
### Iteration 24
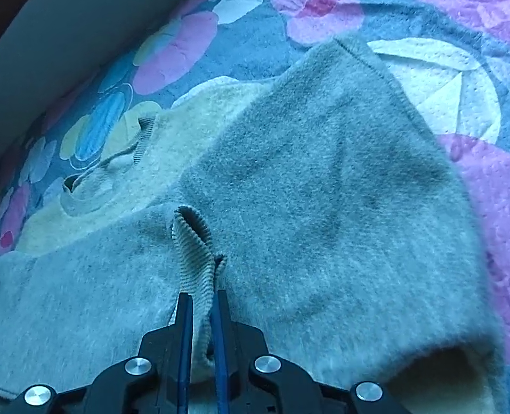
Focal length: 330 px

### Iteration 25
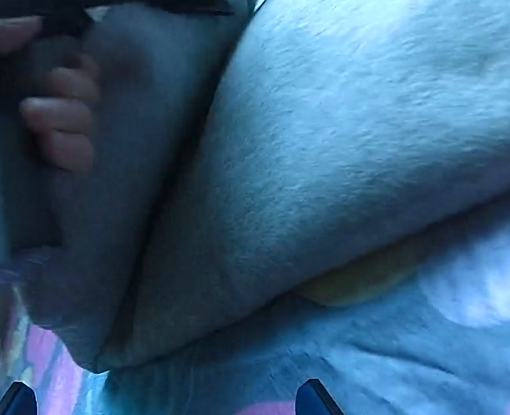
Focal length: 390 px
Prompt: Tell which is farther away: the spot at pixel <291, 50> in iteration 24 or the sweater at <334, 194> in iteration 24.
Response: spot at pixel <291, 50> in iteration 24


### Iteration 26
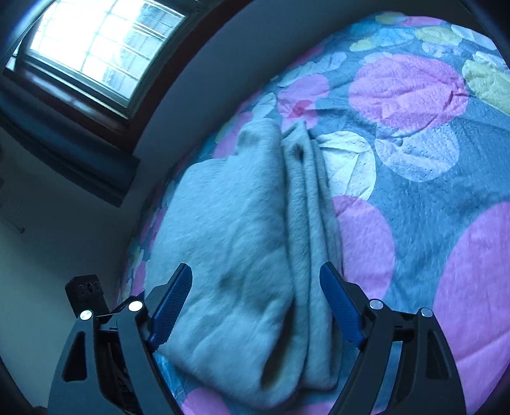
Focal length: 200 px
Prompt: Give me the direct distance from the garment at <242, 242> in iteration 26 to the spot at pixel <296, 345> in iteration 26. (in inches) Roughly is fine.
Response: 3

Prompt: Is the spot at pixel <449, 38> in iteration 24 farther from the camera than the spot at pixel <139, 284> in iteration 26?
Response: Nope

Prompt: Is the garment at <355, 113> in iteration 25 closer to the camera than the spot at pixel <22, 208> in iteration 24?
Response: Yep

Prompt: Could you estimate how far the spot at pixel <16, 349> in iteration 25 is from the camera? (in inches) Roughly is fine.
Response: 26

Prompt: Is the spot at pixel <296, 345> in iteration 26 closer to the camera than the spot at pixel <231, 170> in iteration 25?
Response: Yep

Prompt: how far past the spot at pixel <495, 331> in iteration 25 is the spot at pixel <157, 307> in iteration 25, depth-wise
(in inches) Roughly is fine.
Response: 4

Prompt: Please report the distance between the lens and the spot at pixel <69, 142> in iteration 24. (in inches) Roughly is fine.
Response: 17

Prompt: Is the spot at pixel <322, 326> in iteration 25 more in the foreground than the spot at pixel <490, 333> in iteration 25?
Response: Nope

